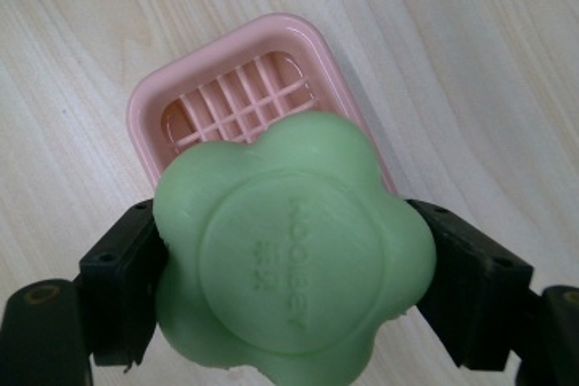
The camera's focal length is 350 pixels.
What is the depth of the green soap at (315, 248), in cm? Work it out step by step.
True size ≈ 5.6 cm
Edges: (169, 248), (433, 248)
Apparent size = 433 − 169 = 264 px
Depth = focal length × true size / apparent size = 350 × 5.6 / 264 = 7.4 cm
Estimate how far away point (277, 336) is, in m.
0.071
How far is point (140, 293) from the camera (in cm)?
7.2
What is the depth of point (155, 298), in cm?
7.9
